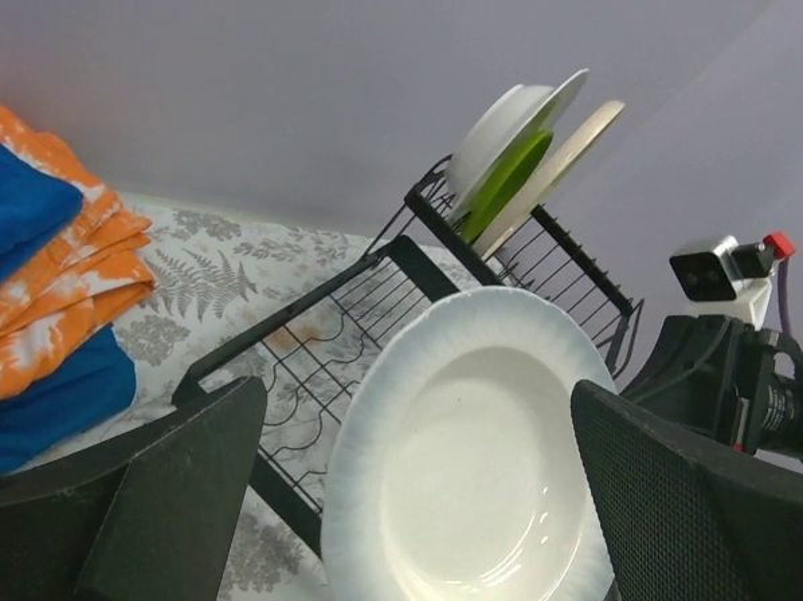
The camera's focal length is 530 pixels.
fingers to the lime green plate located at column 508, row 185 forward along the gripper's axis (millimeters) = 333
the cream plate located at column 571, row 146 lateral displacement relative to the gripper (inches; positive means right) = 4.9
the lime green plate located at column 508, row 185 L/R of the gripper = right
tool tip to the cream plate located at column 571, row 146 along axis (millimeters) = 303
